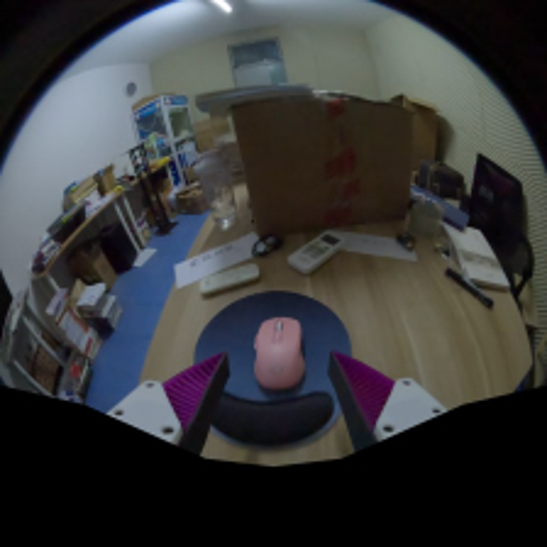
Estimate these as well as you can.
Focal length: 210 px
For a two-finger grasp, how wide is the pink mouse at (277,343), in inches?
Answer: Probably around 2.1 in.
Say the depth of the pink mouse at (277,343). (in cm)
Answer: Maybe 25.8 cm.
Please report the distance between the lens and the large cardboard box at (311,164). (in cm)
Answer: It's roughly 39.1 cm from the lens.
